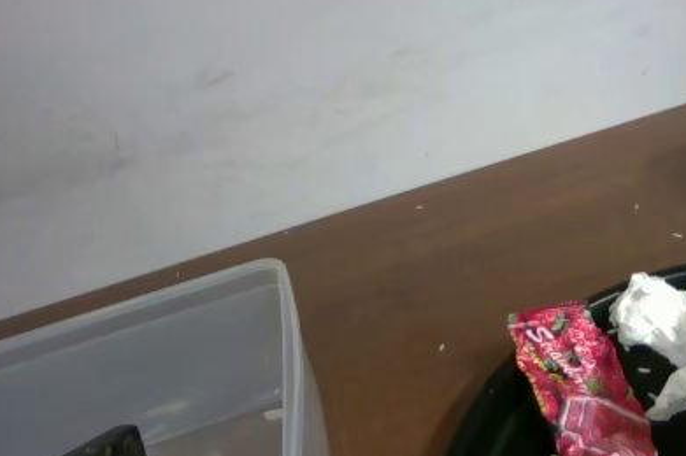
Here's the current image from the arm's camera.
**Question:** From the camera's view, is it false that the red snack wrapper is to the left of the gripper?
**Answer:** yes

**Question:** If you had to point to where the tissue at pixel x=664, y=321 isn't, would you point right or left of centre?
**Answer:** left

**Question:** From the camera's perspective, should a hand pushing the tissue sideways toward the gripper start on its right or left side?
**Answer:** right

